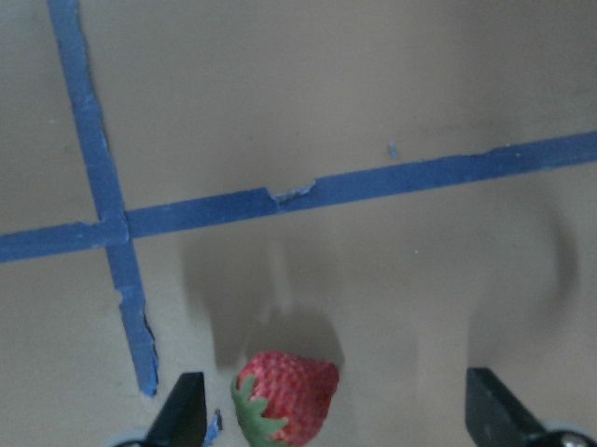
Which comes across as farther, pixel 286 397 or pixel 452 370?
pixel 452 370

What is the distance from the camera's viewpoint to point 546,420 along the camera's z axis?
0.521 feet

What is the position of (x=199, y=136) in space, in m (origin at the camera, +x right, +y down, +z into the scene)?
(-0.033, -0.029, 0.144)

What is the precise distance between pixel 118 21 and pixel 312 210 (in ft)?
0.286

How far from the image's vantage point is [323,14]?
0.138 meters

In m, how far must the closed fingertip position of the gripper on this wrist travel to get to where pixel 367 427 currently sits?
0.022

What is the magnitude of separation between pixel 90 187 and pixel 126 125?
25 mm

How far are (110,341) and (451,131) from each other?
13.9 cm

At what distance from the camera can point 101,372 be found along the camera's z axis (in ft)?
0.518

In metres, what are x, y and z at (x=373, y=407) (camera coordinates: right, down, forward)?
(0.027, 0.067, 0.159)

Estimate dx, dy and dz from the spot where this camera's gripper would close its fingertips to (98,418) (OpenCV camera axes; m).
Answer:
(-0.087, 0.015, 0.000)

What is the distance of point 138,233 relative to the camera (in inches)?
5.87

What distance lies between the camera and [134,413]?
0.526 ft

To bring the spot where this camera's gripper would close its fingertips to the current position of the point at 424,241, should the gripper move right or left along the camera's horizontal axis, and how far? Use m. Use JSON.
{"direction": "right", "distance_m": 0.031}

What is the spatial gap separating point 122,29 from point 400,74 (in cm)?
9.1

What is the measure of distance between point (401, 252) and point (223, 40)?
9.2 centimetres

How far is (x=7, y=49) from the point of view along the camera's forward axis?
0.460 feet

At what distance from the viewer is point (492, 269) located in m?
0.150

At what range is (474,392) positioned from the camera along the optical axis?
5.48 inches

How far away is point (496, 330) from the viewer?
15.4cm

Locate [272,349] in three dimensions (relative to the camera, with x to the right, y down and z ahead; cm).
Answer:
(-1.0, 4.5, 15.6)

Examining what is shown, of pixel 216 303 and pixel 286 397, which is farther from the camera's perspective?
pixel 216 303

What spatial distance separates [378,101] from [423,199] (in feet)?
0.118
